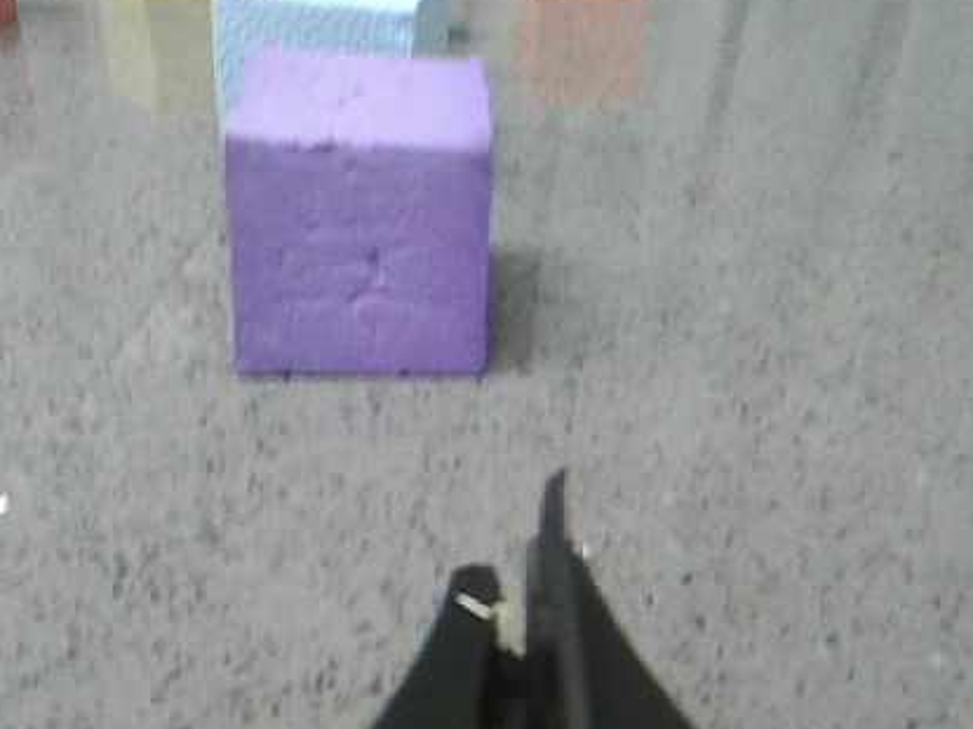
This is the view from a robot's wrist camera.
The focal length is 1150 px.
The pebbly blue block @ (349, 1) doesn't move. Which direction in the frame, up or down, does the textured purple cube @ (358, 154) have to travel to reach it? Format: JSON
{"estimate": "up"}
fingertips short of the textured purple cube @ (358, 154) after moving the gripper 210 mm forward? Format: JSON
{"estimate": false}
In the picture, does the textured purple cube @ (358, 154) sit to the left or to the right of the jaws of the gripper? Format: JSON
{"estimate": "left"}
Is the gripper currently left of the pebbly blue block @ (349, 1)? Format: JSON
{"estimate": false}
